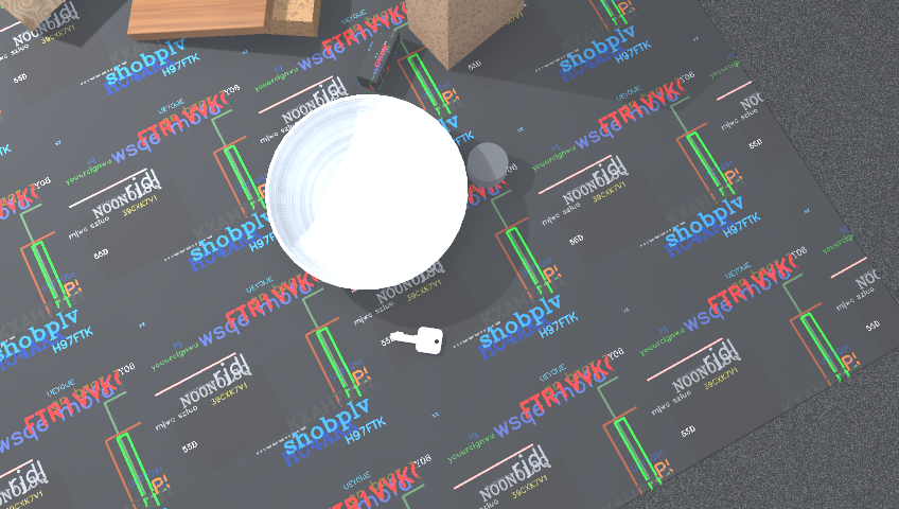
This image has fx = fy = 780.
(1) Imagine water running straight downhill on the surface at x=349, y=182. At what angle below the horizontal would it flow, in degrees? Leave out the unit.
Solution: 0
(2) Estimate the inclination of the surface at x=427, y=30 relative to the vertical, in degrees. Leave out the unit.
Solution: 0
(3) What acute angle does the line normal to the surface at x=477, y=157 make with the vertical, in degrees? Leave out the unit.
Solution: 0
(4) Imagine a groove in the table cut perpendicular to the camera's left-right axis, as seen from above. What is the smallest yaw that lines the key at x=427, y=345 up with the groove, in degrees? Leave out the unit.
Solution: 81
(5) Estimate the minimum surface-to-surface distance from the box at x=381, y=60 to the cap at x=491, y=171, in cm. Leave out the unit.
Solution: 10.7
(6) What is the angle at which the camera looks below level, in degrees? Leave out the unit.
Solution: 79
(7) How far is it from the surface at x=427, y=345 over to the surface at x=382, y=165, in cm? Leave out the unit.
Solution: 16.9
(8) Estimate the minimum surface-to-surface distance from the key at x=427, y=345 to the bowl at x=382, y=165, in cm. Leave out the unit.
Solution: 5.0
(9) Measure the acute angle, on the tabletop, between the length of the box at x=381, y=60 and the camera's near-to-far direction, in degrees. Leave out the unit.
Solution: 22
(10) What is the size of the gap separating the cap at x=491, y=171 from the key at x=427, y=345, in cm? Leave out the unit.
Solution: 13.7
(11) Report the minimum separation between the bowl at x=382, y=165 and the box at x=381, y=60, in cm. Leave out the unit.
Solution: 2.7
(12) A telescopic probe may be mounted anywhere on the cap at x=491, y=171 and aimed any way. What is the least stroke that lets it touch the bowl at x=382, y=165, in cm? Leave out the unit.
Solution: 1.6
